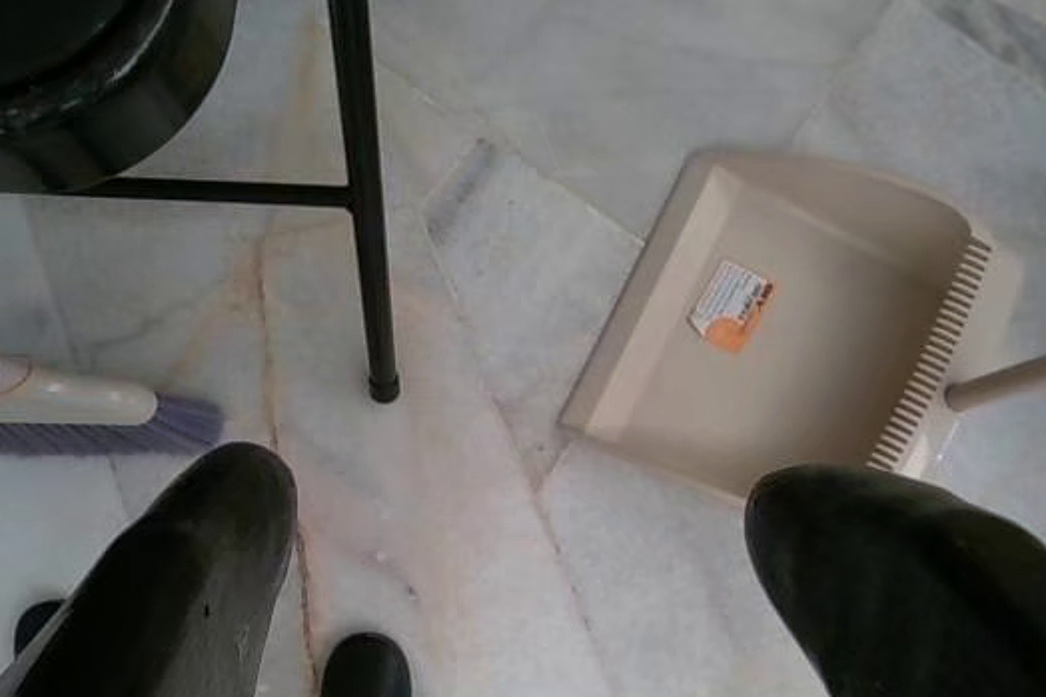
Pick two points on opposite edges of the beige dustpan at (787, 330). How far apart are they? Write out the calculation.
Physical size ≈ 25.2 cm
Edges: (638, 257), (956, 413)
Apparent size = √((956 − 638)² + (413 − 257)²) = 354 px
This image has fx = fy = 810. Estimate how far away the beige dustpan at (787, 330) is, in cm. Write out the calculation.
Distance = focal length × physical size ÷ apparent size = 810 × 25.2 ÷ 354 = 57.7 cm
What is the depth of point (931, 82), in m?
0.663
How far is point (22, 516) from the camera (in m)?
0.680
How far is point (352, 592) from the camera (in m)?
0.657
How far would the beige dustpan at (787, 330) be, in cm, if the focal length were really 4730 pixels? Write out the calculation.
Distance = focal length × physical size ÷ apparent size = 4730 × 25.2 ÷ 354 = 336.7 cm
